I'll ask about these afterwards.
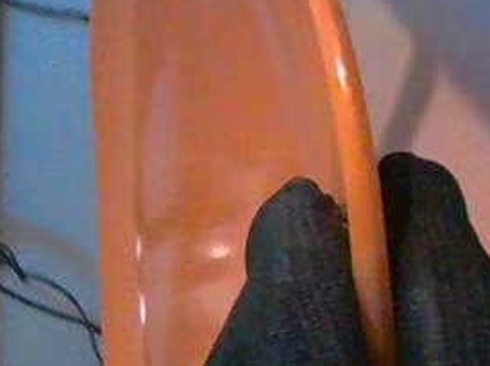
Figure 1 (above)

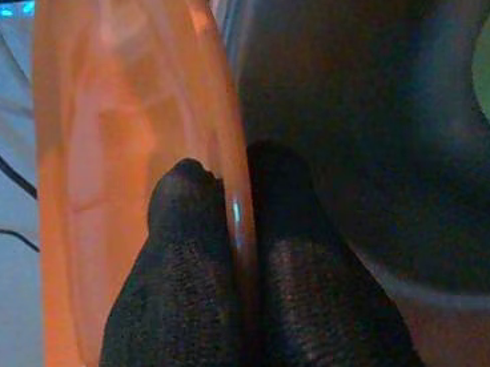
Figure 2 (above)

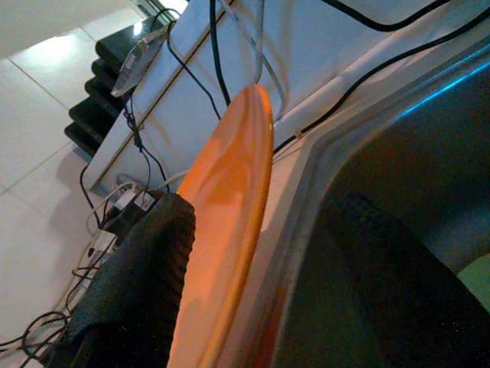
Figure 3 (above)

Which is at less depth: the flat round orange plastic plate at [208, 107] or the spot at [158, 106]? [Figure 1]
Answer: The flat round orange plastic plate at [208, 107].
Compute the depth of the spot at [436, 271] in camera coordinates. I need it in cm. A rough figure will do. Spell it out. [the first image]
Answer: Seven centimetres.
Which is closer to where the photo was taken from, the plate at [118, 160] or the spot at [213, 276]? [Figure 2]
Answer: The spot at [213, 276].
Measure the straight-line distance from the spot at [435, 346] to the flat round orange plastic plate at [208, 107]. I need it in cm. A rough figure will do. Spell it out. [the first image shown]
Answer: Thirteen centimetres.
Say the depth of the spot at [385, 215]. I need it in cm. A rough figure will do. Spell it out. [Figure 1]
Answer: Eight centimetres.
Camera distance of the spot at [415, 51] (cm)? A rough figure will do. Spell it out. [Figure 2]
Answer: Forty centimetres.
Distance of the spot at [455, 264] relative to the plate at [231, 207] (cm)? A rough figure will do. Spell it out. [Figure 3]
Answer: Twenty-six centimetres.
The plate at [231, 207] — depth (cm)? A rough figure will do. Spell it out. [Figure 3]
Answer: Nineteen centimetres.
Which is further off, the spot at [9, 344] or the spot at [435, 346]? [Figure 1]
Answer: The spot at [9, 344].
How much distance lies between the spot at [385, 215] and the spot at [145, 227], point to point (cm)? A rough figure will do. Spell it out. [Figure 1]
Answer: Seventeen centimetres.
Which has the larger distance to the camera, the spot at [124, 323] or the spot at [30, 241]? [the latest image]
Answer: The spot at [30, 241].
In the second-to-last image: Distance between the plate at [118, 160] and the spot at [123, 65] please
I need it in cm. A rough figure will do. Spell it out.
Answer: Four centimetres.
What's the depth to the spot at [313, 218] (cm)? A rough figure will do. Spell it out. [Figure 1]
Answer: Eight centimetres.
